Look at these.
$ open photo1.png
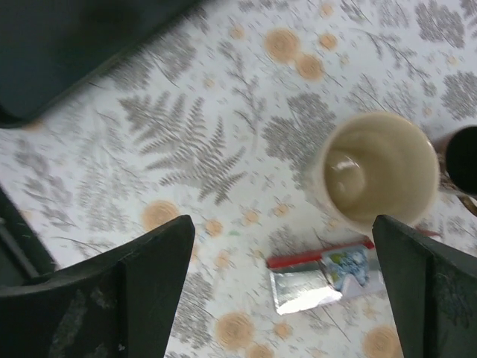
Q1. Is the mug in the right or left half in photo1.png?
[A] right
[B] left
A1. A

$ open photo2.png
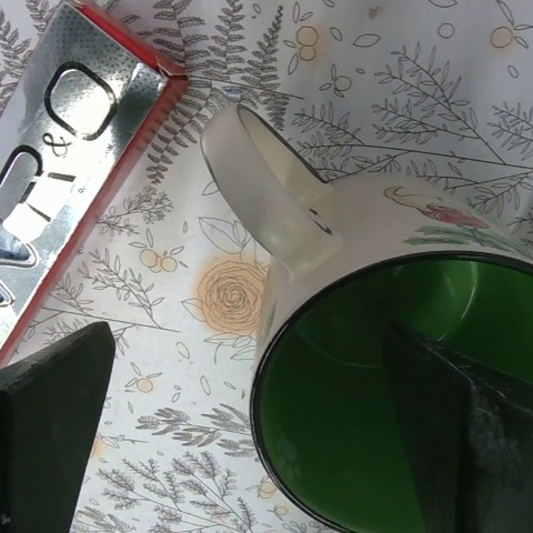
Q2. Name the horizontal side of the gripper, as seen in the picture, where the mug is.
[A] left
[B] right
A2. B

